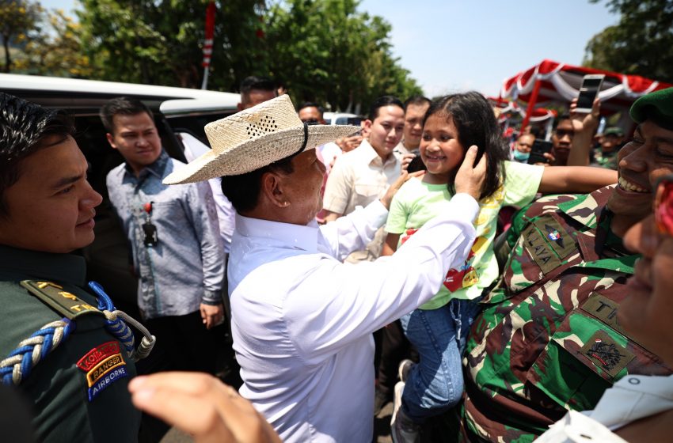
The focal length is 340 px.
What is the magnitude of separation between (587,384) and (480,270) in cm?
70

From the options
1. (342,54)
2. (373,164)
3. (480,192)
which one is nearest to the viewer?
(480,192)

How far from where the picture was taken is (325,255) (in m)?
1.33

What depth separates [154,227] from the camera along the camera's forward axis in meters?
2.20

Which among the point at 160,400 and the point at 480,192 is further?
the point at 480,192

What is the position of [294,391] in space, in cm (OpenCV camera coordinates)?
(-15, 63, 126)

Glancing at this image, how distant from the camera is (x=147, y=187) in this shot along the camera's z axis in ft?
7.32

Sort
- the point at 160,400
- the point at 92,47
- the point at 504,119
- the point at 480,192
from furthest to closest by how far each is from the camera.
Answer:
the point at 504,119 → the point at 92,47 → the point at 480,192 → the point at 160,400

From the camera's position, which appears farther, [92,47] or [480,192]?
[92,47]

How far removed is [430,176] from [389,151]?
137cm

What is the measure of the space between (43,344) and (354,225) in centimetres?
144

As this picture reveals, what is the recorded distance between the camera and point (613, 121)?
74.1 feet

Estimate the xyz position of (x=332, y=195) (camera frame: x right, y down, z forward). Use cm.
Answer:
(-3, -22, 285)

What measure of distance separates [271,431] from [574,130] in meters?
3.14

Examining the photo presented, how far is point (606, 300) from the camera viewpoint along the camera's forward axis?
3.92ft

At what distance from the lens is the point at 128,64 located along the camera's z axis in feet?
35.6

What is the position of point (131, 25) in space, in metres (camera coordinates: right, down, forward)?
(-5.96, -5.69, 9.81)

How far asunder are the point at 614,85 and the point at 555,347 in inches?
344

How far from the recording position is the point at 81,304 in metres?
0.89

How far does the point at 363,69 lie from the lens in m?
24.1

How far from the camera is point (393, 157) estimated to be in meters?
3.26

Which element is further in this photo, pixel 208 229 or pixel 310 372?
pixel 208 229

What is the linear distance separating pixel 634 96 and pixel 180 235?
9.60m
